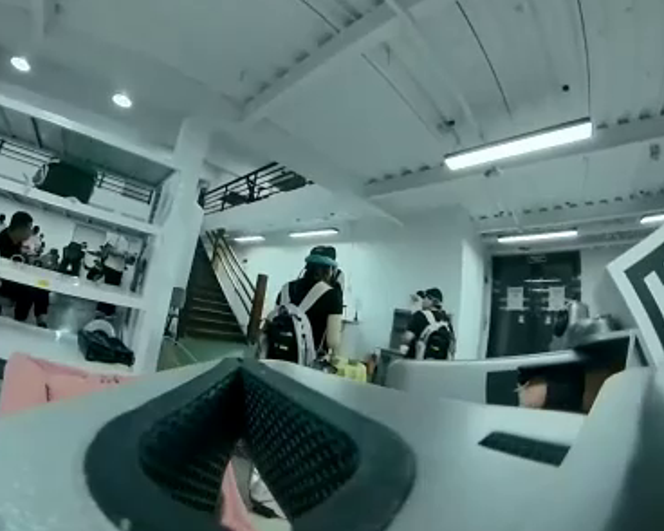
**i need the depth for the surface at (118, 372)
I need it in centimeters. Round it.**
109

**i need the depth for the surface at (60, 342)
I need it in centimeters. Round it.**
106

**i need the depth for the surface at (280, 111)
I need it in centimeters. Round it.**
227

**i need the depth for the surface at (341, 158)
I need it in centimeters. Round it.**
309

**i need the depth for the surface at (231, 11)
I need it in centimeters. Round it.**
121

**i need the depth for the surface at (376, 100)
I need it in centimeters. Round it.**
211

